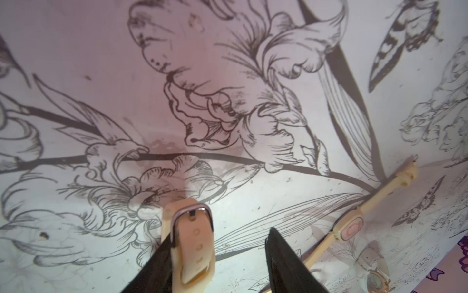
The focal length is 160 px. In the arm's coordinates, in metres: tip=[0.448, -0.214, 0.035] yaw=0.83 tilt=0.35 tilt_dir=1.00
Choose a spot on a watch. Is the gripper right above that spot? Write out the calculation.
Watch: pixel (193, 241)
Where the gripper would land: (215, 209)
Gap right in the image ≈ -0.019 m
Gap up in the image ≈ 0.009 m (as if seen from straight overhead; perspective puts the point's pixel below the landing spot)
Image right, in the arm's axes = (cos(yaw), sin(yaw)) = (cos(0.83), sin(0.83)) = (0.675, 0.738)
Image up, in the arm's axes = (-sin(yaw), cos(yaw)) = (-0.738, 0.675)
Move = gap right × image right + gap up × image up = -0.019 × (0.675, 0.738) + 0.009 × (-0.738, 0.675) = (-0.019, -0.008) m
Goal = tip + move = (0.448, -0.214) + (-0.019, -0.008) = (0.429, -0.222) m
Distance to move = √((-0.019)² + (-0.008)²) = 0.021 m
Lined up (within 0.02 m)? 0.021 ≥ 0.02, so no
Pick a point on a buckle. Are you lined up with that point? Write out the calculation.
Buckle: pixel (190, 211)
Where the gripper would land: (215, 209)
Gap right in the image ≈ -0.018 m
Gap up in the image ≈ 0.019 m
Image right, in the arm's axes = (cos(yaw), sin(yaw)) = (cos(0.83), sin(0.83)) = (0.675, 0.738)
Image up, in the arm's axes = (-sin(yaw), cos(yaw)) = (-0.738, 0.675)
Move = gap right × image right + gap up × image up = -0.018 × (0.675, 0.738) + 0.019 × (-0.738, 0.675) = (-0.026, 0.000) m
Goal = tip + move = (0.448, -0.214) + (-0.026, 0.000) = (0.422, -0.214) m
Distance to move = √((-0.026)² + 0.000²) = 0.026 m
Lined up (within 0.02 m)? 0.026 ≥ 0.02, so no
